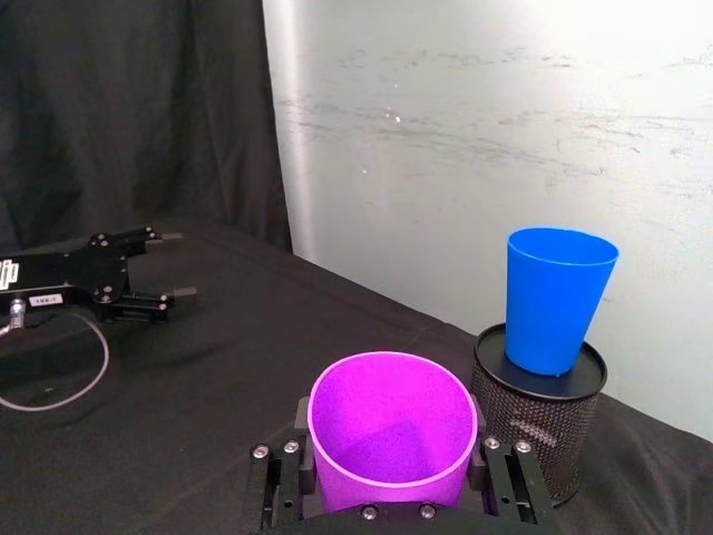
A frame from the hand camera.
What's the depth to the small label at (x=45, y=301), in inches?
I'd say 13.5 in.
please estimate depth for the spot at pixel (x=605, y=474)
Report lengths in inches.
Approximately 12.6 in.
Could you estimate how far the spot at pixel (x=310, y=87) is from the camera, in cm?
The camera is 94.8 cm from the spot at pixel (x=310, y=87).
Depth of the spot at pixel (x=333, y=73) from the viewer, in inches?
About 35.1 in.
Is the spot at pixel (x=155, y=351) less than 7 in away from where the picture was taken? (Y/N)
N
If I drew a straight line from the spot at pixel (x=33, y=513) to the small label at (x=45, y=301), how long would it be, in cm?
I get 15.0 cm.
